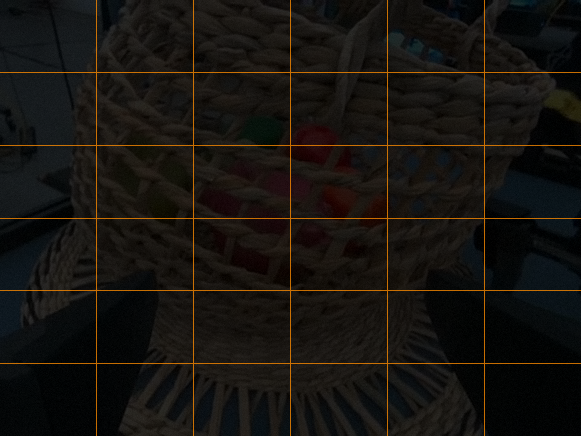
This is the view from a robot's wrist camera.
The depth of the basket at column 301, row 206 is 7.1 in.
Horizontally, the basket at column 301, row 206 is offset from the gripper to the right.
